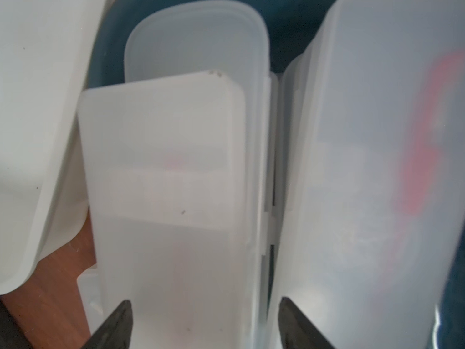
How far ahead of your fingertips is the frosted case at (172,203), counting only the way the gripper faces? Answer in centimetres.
1.5 centimetres
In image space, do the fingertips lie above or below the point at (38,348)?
above
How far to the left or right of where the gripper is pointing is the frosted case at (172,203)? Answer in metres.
left 0.016 metres
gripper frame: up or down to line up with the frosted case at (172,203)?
up
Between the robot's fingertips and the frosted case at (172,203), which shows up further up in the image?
the frosted case at (172,203)
